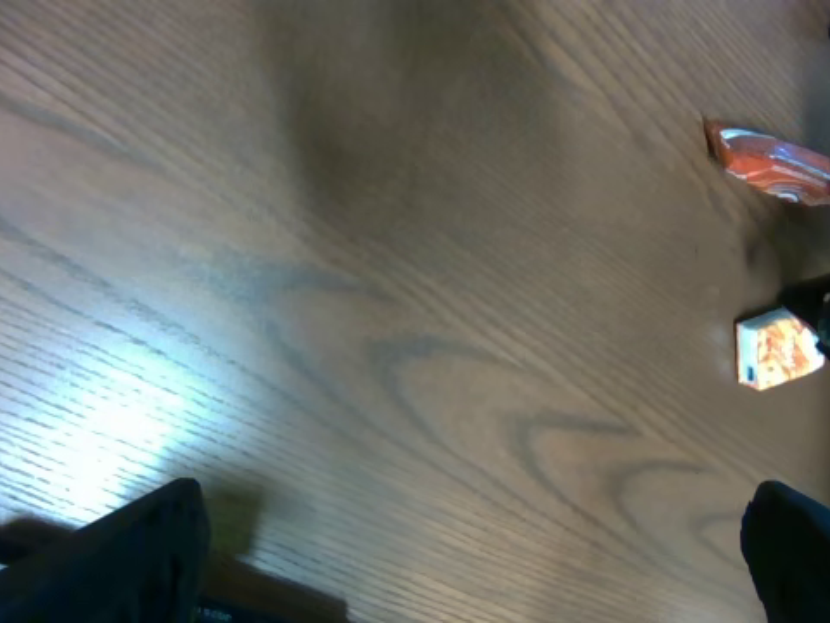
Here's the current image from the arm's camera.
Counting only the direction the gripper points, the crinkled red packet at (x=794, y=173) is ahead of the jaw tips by 369 mm.
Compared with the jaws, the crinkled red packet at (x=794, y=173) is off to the right.
